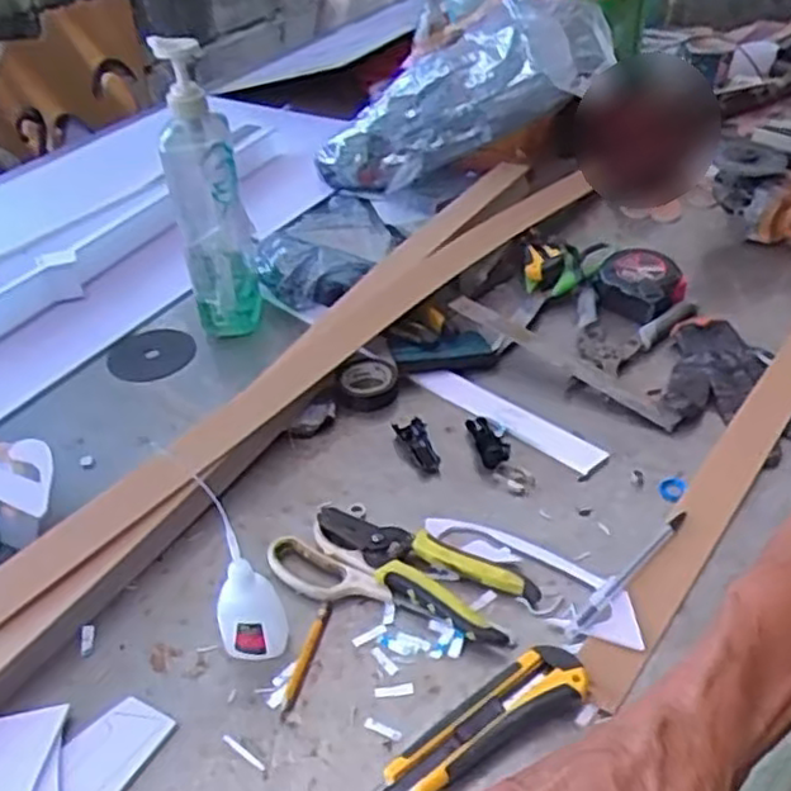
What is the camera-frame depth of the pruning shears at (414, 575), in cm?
60.4
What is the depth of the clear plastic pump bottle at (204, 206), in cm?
80.2
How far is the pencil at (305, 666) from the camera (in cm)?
55.7
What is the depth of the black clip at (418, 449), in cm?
71.6
